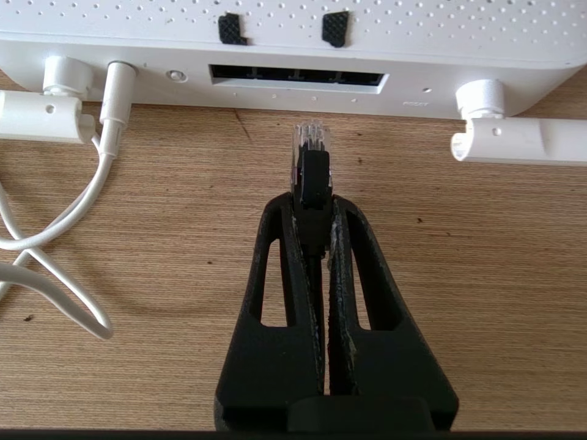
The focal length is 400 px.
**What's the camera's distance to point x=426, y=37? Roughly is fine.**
5 in.

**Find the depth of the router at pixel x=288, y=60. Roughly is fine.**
5 in.

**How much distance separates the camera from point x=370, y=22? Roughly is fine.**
5 in.

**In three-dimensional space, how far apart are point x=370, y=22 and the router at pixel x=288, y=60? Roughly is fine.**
1 in.

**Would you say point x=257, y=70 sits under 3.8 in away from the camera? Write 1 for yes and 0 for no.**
0

